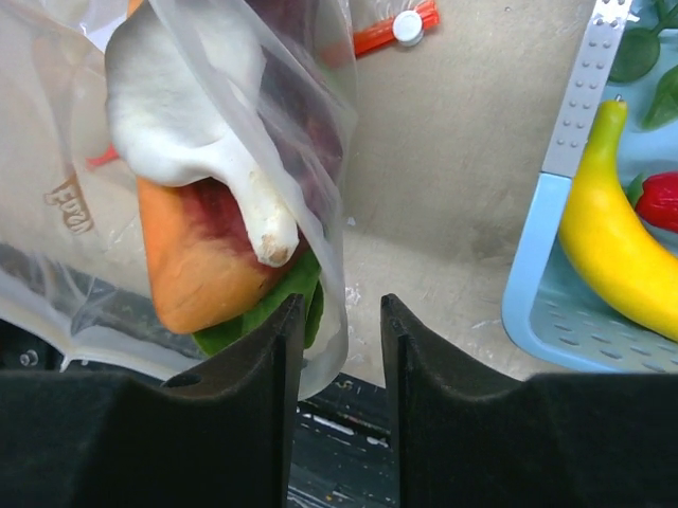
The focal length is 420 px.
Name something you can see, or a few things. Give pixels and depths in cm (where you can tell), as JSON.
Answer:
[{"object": "green leaf", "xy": [266, 311]}, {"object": "red-orange zipper", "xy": [392, 30], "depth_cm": 22.7}, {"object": "orange-red chunk", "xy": [202, 266], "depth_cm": 13.4}, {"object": "white stalk", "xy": [213, 139], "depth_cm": 12.5}]

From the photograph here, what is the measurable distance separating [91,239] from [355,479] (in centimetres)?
26.7

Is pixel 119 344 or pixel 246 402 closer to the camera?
pixel 246 402

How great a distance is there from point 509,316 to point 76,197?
1.075ft

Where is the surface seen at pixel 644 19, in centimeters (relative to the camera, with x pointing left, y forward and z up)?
(-13.6, 18.8, 11.0)

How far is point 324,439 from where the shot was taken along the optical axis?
0.278 m

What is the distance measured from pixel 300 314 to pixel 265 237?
0.115 ft

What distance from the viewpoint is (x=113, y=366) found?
339 millimetres

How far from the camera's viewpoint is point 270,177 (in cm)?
11.7

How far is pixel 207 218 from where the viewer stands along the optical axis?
5.51 inches

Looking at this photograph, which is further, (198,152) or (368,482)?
(368,482)

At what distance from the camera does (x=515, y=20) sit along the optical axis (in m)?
0.212

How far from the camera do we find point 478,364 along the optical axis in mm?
85

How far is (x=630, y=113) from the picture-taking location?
0.198 meters

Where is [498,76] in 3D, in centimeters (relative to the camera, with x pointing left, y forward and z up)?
(-8.1, 21.8, 9.7)

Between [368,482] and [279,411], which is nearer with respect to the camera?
[279,411]

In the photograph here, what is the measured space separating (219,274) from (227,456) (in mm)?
81

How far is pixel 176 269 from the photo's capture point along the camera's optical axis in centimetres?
13.7
